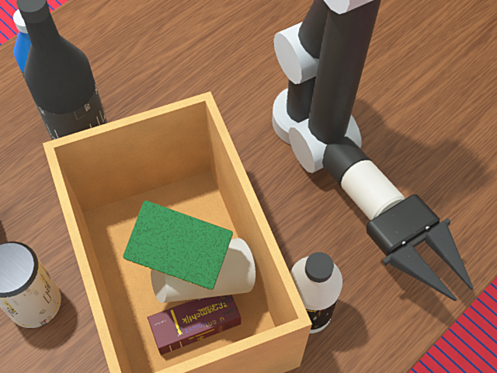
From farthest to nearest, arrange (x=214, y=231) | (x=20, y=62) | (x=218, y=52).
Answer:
(x=218, y=52) → (x=20, y=62) → (x=214, y=231)

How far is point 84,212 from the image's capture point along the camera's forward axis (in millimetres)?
955

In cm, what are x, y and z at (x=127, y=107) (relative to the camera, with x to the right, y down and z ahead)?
(-17.4, -11.4, 103.8)

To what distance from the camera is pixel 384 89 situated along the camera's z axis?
1.06 metres

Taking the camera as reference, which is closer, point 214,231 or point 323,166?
point 214,231

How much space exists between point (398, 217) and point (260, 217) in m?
0.19

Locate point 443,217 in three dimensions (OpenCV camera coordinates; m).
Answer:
(0.259, 0.042, 0.959)

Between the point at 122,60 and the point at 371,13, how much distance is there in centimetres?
47.6

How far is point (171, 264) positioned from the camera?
30.50 inches

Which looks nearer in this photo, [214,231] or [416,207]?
[214,231]

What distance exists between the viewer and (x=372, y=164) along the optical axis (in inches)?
35.36

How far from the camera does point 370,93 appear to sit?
3.452 ft

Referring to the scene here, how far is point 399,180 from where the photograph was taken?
0.98 meters

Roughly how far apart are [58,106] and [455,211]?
0.53 meters

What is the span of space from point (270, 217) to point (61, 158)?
28.5cm

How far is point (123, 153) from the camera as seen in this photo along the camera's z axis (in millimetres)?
870

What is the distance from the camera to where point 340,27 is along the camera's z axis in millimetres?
733
